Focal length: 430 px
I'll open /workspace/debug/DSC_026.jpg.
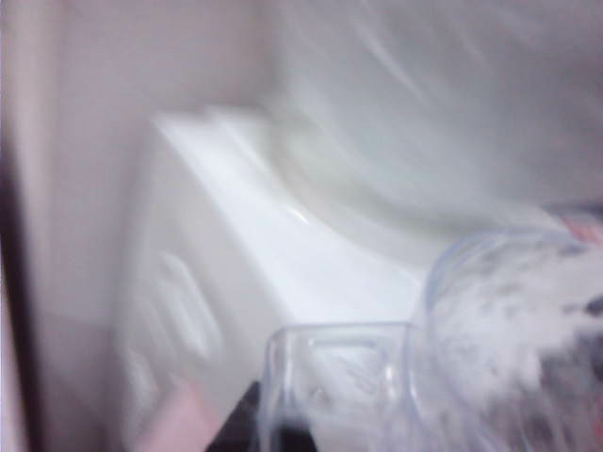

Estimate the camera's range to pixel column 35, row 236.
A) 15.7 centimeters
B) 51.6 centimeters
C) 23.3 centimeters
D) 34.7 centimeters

D)

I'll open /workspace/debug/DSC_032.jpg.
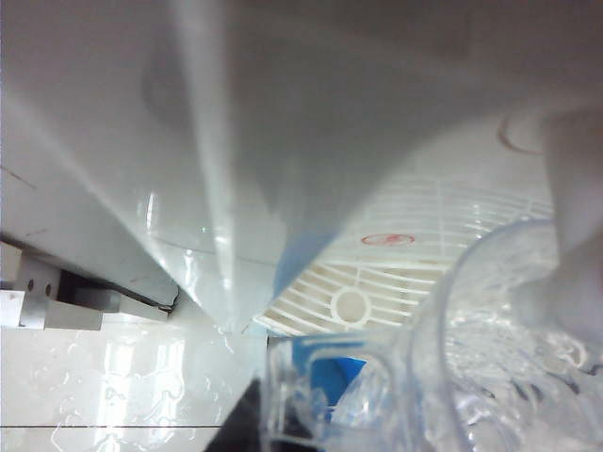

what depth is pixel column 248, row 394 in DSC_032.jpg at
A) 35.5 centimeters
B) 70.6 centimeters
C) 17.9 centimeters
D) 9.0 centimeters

D)

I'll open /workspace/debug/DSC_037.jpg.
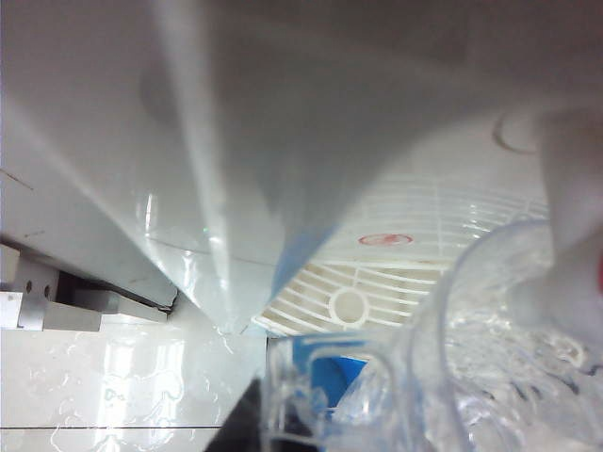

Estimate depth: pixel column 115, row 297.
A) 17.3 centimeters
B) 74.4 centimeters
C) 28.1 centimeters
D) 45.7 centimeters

D)

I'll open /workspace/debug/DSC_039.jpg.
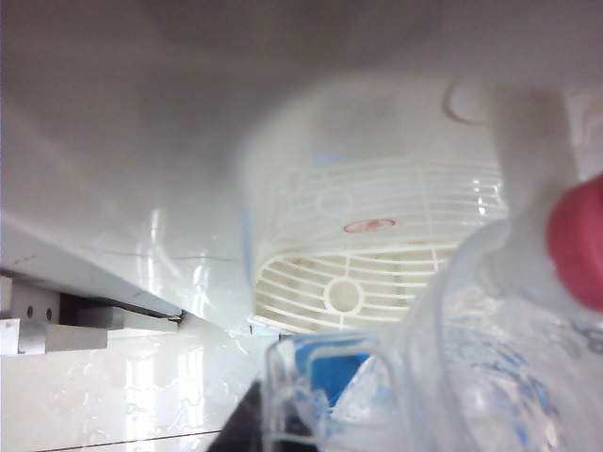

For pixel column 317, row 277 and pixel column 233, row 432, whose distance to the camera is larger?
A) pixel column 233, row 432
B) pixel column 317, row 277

B)

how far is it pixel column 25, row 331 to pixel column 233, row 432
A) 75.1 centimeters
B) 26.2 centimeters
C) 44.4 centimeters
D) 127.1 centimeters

B)

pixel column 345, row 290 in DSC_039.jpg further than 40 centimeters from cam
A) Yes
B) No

B)

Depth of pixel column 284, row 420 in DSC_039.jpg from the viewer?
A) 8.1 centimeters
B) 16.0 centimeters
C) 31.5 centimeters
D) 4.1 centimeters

A)

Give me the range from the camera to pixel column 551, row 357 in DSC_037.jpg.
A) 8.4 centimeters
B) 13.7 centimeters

B)

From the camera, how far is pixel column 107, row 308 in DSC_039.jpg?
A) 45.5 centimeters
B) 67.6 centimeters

A)

